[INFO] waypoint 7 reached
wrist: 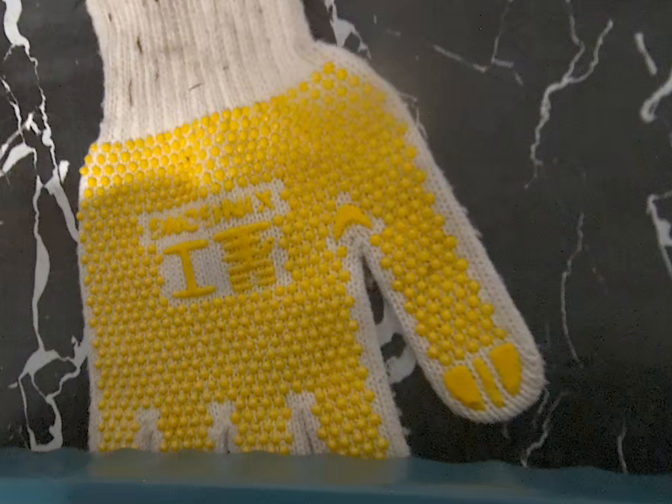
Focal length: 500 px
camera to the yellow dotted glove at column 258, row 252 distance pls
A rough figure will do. 6in.
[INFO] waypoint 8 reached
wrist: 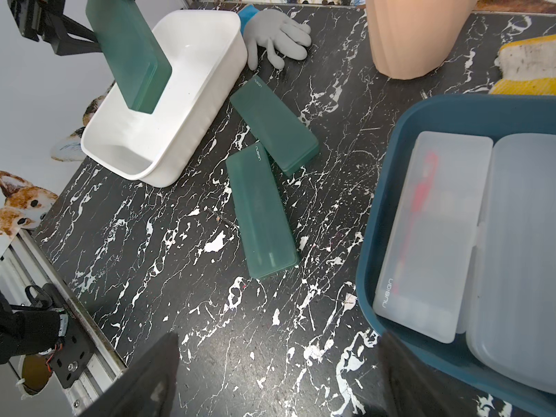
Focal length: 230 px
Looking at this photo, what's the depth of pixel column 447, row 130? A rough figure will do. 11in.
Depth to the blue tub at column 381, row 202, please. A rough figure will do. 10in.
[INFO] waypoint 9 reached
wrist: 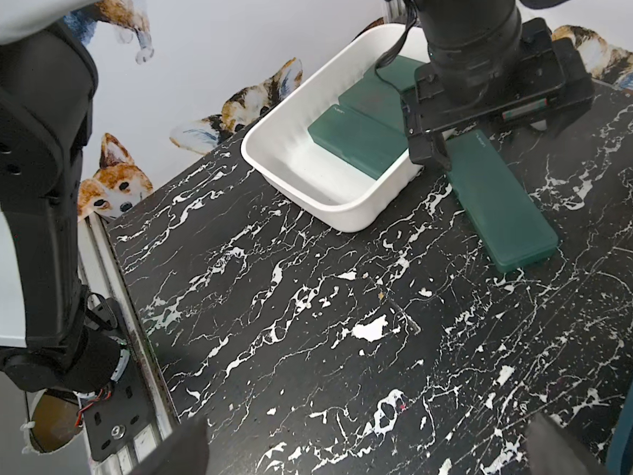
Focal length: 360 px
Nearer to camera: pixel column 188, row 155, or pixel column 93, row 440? Pixel column 93, row 440.
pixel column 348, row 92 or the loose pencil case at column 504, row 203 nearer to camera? The loose pencil case at column 504, row 203.
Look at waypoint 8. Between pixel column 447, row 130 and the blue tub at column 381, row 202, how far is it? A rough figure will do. 5in.
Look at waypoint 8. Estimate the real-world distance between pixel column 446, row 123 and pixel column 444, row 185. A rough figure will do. 3in.
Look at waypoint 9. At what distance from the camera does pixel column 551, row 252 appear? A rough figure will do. 15in.
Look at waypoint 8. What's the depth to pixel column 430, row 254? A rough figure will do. 9in.
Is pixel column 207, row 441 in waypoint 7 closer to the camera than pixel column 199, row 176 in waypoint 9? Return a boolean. True
